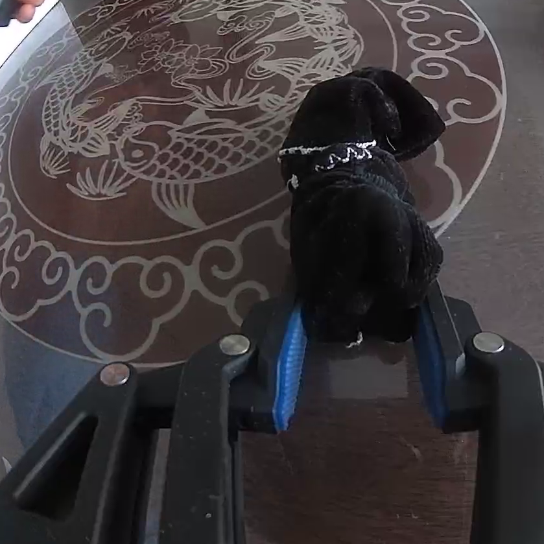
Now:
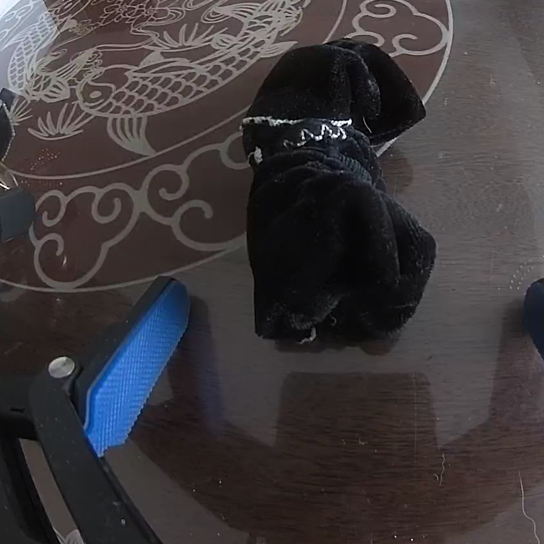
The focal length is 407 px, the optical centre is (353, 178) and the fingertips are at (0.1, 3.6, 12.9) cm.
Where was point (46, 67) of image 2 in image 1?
[83, 115]
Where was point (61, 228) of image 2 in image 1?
[108, 298]
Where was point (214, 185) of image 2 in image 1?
[269, 266]
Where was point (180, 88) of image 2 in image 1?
[228, 154]
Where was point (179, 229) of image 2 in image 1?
[235, 311]
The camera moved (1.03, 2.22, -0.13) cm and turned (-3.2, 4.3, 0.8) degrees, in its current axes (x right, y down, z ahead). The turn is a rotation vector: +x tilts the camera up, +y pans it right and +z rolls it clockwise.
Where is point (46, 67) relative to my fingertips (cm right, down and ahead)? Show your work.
In image 1: (83, 115)
Lens distortion: too large to triangulate
Depth by eye ≈ 19.0 cm
Right of the camera ≈ -18.9 cm
Down from the camera ≈ -6.8 cm
Offset = (right, down, depth) − fingertips = (-18.9, -6.8, 19.0) − (0.1, 3.6, 12.9) = (-19.0, -10.4, 6.1) cm
Is that point where the fingertips would close? no
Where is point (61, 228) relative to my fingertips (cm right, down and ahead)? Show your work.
In image 1: (108, 298)
Lens distortion: too large to triangulate
Depth by eye ≈ 13.3 cm
Right of the camera ≈ -11.8 cm
Down from the camera ≈ 2.0 cm
Offset = (right, down, depth) − fingertips = (-11.8, 2.0, 13.3) − (0.1, 3.6, 12.9) = (-11.9, -1.6, 0.4) cm
Is that point where the fingertips would close? no
